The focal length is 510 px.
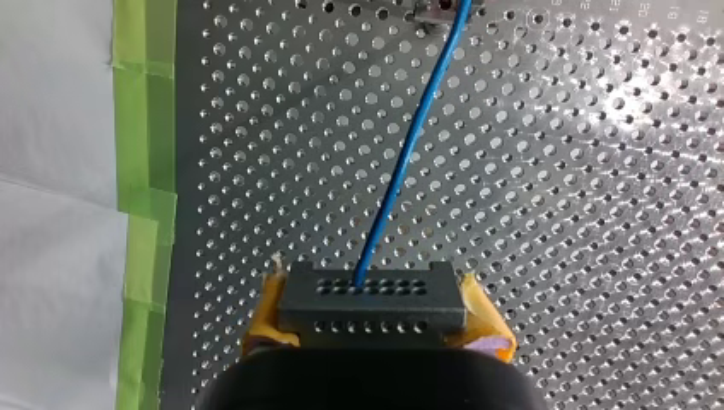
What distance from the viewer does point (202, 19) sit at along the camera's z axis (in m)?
0.388

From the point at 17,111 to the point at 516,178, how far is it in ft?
1.347

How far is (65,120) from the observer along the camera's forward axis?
1.389 feet

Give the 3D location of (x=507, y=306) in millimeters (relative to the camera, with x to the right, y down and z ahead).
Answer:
(121, 73, 434)

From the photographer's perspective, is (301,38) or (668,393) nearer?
(301,38)

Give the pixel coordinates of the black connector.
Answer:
(371, 296)

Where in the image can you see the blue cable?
(410, 146)

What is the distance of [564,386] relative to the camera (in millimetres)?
454

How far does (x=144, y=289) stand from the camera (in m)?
0.462

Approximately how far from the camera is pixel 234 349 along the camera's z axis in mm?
472

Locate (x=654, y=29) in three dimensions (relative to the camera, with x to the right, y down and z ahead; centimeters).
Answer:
(20.4, -13.3, 36.1)

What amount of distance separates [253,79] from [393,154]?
0.403 feet

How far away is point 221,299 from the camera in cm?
46.1

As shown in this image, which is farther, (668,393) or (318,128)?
(668,393)

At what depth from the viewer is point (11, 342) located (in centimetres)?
50.7

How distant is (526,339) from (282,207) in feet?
0.778

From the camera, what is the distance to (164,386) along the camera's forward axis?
0.492 metres

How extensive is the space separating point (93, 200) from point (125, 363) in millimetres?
158

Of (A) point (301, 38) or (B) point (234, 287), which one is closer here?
(A) point (301, 38)
